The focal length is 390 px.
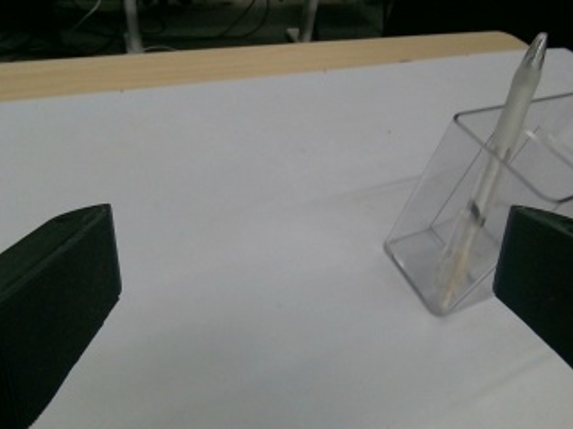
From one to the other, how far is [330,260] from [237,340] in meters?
0.079

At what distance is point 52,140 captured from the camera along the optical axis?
27.8 centimetres

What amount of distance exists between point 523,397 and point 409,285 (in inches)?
3.23

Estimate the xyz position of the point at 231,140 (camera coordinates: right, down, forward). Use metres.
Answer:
(-0.044, -0.059, 0.309)

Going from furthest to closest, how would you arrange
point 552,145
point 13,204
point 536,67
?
point 552,145 → point 13,204 → point 536,67

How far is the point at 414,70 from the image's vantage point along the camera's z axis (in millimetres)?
439

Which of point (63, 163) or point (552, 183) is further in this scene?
point (63, 163)

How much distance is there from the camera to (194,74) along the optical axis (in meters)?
0.403

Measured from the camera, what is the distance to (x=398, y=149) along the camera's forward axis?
337mm

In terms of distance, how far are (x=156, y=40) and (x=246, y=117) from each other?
1551 mm

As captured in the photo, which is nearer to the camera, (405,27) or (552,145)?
(552,145)

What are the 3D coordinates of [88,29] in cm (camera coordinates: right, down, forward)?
(-82.1, -76.9, 159.0)

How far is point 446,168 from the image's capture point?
19.7 cm

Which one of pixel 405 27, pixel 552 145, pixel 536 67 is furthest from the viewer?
pixel 405 27

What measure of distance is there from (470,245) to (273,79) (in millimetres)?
255

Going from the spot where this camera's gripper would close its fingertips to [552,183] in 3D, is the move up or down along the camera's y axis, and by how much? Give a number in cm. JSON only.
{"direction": "up", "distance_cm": 2.1}

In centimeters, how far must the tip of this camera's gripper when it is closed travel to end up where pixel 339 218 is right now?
16.2

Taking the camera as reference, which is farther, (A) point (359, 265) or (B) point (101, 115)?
(B) point (101, 115)

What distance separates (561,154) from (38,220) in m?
0.335

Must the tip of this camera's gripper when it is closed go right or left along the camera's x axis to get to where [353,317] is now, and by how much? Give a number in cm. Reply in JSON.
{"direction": "right", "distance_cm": 3.0}

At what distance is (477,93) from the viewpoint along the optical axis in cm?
42.6

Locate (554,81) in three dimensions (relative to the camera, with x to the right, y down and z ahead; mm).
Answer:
(328, -164, 477)

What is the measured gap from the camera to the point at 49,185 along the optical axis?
25.0 centimetres

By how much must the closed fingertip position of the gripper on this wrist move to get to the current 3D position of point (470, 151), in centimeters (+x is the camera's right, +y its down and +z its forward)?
(7.8, -3.2, 7.1)

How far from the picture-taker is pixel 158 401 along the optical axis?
178 millimetres

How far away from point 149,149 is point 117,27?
5.460ft

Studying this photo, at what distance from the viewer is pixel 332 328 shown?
216 millimetres
